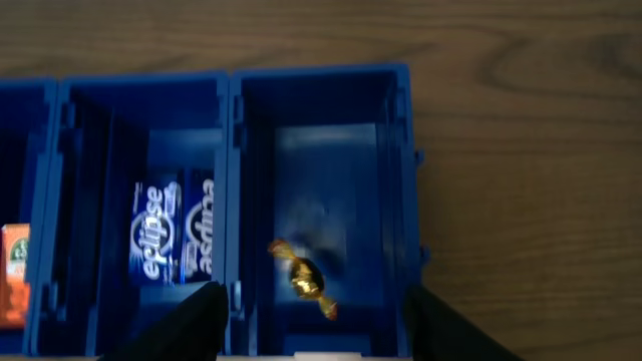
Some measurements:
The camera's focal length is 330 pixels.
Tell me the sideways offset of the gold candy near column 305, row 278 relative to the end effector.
Should be 1.0 centimetres to the left.

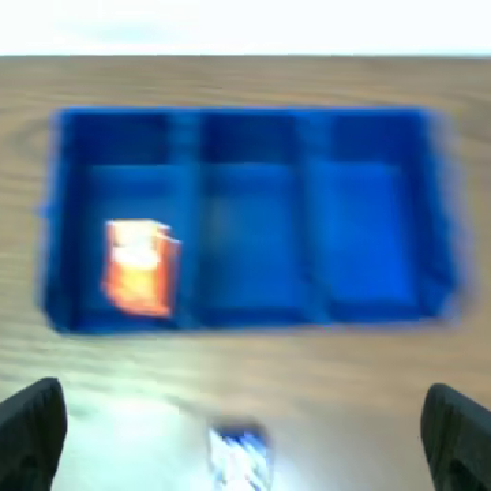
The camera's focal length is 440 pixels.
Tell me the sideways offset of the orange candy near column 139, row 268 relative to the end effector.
Should be 8.8 centimetres to the left.

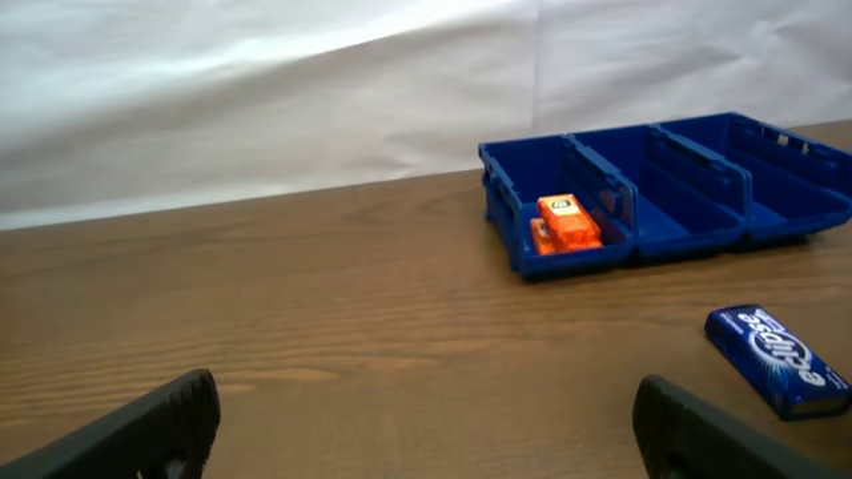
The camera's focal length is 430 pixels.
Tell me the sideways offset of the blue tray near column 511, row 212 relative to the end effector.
Should be 6.6 centimetres to the right.

